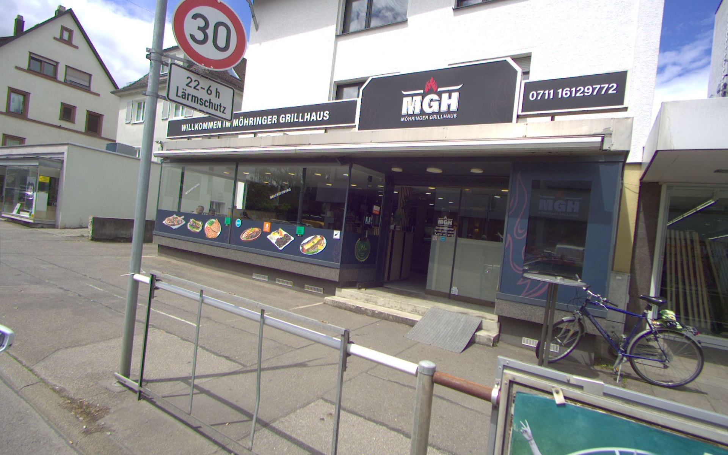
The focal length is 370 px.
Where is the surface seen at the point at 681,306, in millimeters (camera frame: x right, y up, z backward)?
(6177, -1301, -7328)

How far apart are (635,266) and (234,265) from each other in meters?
8.43

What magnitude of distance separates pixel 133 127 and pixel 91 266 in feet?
60.1

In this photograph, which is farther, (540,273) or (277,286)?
(277,286)

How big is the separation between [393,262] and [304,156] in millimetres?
3058

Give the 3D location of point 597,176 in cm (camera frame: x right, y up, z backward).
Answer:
(309, 79, -498)

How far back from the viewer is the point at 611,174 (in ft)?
16.1

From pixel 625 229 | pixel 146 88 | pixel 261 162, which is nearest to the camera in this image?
pixel 146 88

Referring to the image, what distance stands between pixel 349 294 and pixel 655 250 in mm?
5793

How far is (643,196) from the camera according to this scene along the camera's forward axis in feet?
23.5

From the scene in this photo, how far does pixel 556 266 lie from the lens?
525 centimetres

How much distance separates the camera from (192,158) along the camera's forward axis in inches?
384

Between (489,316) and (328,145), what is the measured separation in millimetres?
4230

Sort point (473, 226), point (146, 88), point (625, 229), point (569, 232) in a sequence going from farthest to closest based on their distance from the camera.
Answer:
1. point (473, 226)
2. point (625, 229)
3. point (569, 232)
4. point (146, 88)

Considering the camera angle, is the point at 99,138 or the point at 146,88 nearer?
the point at 146,88

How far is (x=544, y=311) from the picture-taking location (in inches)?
206

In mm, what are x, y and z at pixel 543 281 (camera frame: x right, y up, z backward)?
(2061, -482, -4327)

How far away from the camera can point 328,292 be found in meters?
7.35

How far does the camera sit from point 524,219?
5432 mm

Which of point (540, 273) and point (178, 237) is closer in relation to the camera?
point (540, 273)

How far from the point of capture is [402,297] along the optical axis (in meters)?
7.04

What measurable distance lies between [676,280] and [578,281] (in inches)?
158

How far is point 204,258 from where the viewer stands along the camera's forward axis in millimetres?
9451
